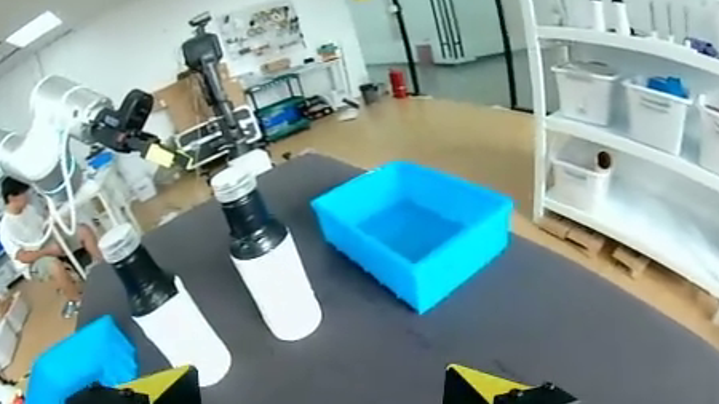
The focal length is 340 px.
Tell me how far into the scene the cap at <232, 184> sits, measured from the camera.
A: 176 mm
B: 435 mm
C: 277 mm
C: 277 mm
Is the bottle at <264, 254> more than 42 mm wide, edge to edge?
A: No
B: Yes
B: Yes
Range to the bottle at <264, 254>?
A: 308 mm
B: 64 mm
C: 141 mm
A: 308 mm
